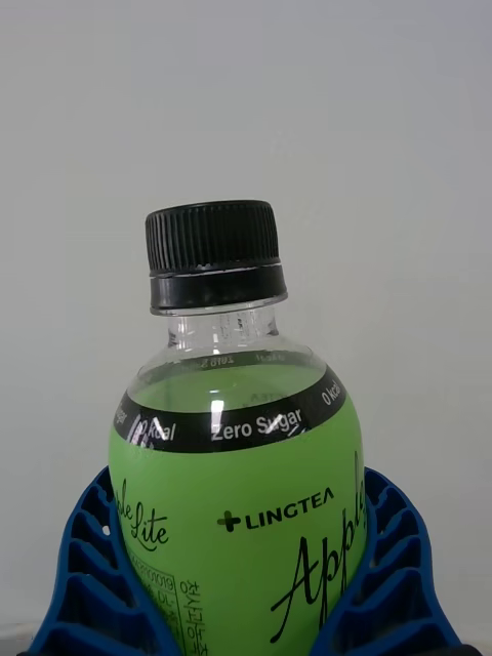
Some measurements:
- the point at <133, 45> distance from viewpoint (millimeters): 197
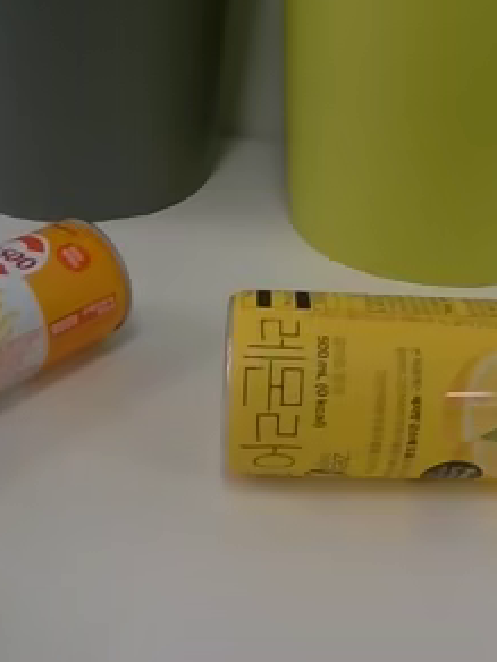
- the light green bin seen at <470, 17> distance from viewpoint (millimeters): 368
